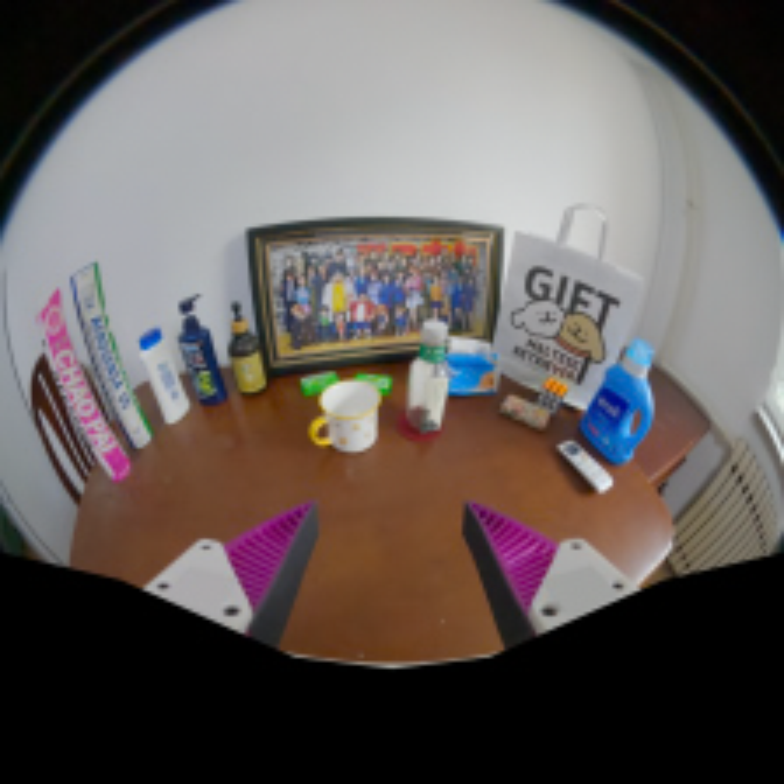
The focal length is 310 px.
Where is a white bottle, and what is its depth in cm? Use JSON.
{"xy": [166, 379], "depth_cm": 48.5}
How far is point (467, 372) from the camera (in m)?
0.64
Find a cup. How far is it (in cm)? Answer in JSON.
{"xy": [362, 428], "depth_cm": 47.9}
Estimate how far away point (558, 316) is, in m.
0.57
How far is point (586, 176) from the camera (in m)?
0.66
